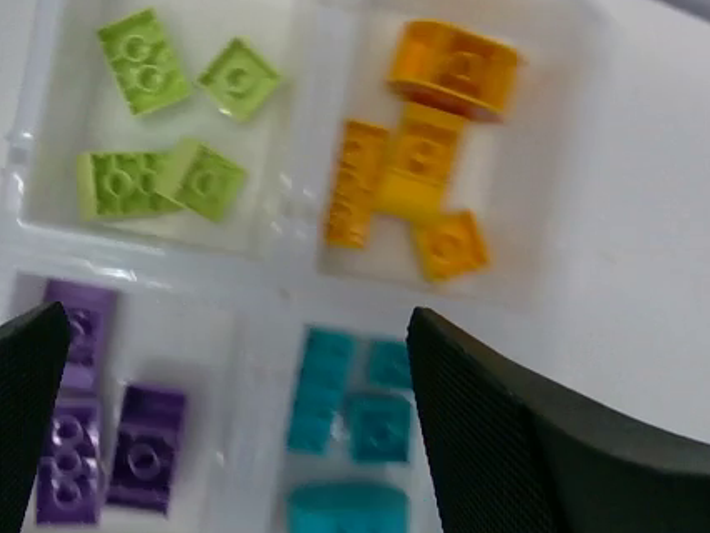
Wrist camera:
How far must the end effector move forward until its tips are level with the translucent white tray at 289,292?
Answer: 3.3 in
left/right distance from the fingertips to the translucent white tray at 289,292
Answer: 0.7 in to the right
